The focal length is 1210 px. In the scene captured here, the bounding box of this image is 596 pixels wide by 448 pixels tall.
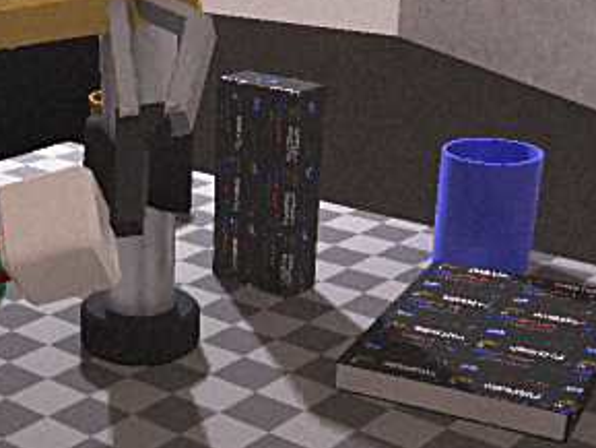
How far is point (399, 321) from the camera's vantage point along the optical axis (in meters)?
0.965

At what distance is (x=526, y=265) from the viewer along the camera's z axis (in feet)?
3.744

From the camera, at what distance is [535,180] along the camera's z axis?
3.640 feet

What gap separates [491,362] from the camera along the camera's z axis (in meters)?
0.902

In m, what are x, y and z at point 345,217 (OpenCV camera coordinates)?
(0.046, -0.006, 1.267)

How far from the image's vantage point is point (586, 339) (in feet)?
3.115

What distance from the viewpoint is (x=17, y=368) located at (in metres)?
0.897

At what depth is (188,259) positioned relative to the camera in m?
1.136

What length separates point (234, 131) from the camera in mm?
1046

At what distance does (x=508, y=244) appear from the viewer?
3.654 feet
